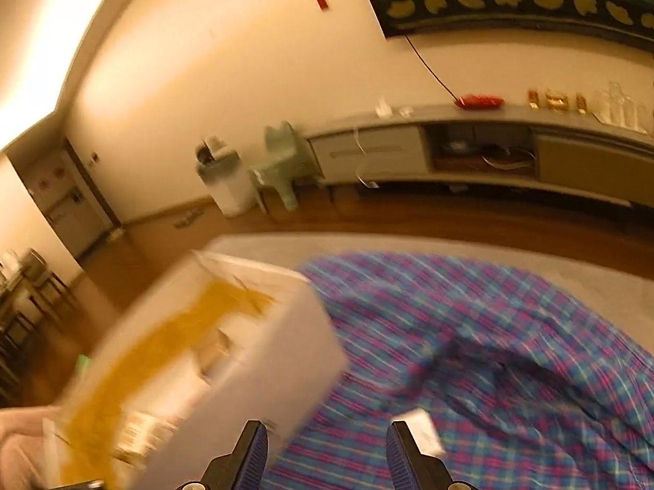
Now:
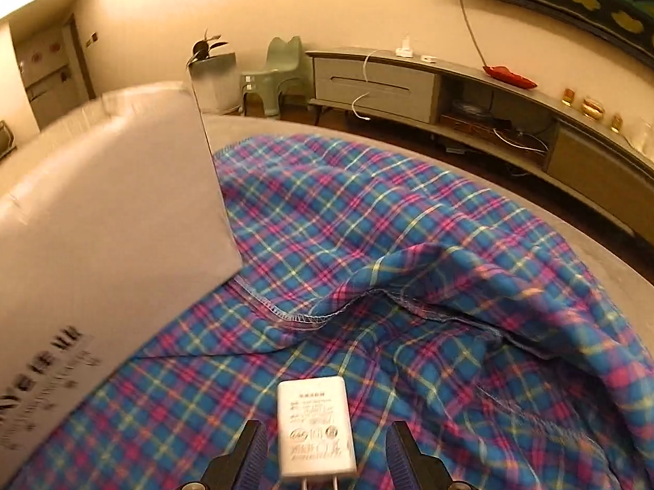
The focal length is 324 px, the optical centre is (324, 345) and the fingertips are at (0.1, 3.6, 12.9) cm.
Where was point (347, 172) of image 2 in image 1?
[392, 285]
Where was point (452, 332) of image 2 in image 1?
[473, 370]
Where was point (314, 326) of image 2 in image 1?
[404, 388]
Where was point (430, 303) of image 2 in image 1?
[458, 357]
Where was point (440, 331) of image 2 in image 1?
[467, 371]
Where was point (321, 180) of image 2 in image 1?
[378, 295]
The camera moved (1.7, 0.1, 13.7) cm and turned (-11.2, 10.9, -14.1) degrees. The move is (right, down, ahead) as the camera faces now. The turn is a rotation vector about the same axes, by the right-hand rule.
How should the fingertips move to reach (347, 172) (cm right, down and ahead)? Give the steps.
Same point in image 1: (392, 285)
Lens distortion: too large to triangulate
Depth: about 20.6 cm
Right of the camera: about 1.6 cm
Down from the camera: about -12.2 cm
From the fingertips = (right, down, depth) - fingertips = (1.6, -12.2, 20.6) - (0.1, 3.6, 12.9) = (1.5, -15.8, 7.7) cm
Between the fingers? no
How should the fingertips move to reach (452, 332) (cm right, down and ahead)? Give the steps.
Same point in image 1: (473, 370)
Lens distortion: too large to triangulate
Depth: about 14.2 cm
Right of the camera: about 5.9 cm
Down from the camera: about -0.6 cm
From the fingertips = (right, down, depth) - fingertips = (5.9, -0.6, 14.2) - (0.1, 3.6, 12.9) = (5.8, -4.2, 1.3) cm
Between the fingers? no
